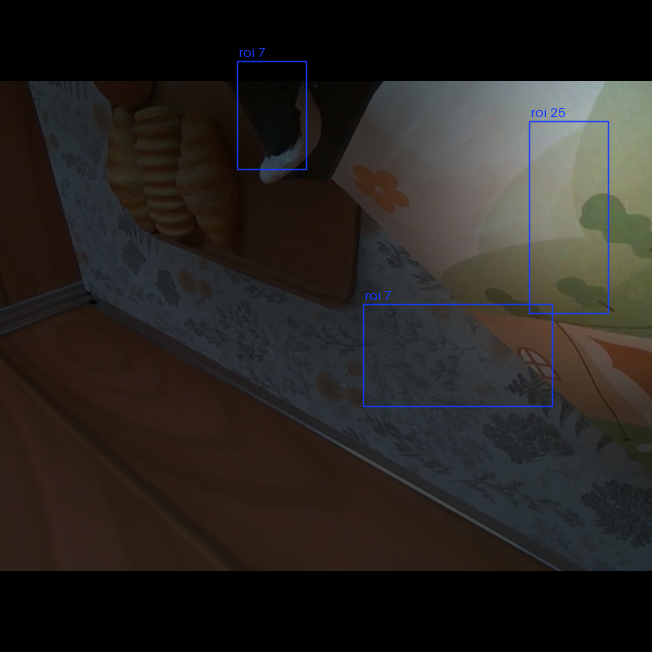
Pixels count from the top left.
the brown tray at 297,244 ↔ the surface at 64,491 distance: 413mm
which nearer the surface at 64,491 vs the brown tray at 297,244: the brown tray at 297,244
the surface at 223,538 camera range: 501mm
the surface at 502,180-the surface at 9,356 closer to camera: the surface at 502,180
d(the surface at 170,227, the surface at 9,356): 456mm
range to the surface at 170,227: 548mm
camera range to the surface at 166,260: 654mm
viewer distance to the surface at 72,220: 798mm
